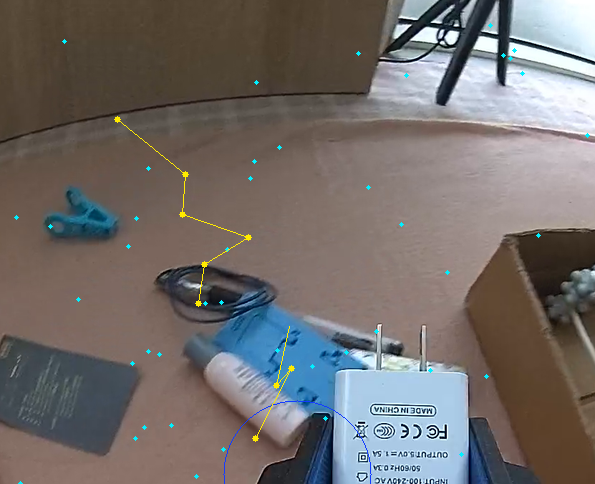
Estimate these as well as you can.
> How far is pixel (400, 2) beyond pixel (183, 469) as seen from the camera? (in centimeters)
27.3
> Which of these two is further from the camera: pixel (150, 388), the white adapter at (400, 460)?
pixel (150, 388)
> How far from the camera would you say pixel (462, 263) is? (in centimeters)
28.9
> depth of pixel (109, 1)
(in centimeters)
30.3
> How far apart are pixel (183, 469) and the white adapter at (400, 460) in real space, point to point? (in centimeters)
13.9
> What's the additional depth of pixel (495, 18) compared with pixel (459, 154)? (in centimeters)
16.9
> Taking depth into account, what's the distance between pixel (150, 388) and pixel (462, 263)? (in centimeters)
21.6
